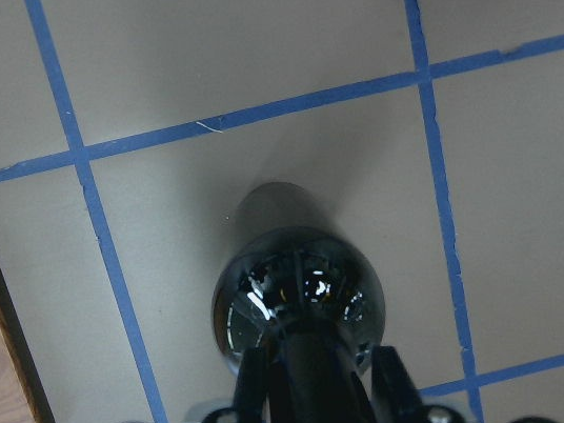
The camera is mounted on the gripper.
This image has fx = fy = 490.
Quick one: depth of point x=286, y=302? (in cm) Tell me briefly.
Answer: The estimated depth of point x=286, y=302 from the camera is 18.1cm.
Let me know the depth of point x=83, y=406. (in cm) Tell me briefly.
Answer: The distance between the lens and point x=83, y=406 is 37.2cm.
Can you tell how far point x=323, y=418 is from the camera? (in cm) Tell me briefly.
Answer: Point x=323, y=418 is at a depth of 11.6cm.
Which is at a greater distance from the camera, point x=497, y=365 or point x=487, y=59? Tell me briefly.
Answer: Depth comparison of point x=497, y=365 and point x=487, y=59: the farther is point x=497, y=365.
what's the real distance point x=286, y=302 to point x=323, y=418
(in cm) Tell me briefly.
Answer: Point x=323, y=418 lies at a distance from point x=286, y=302 of about 6.7cm.
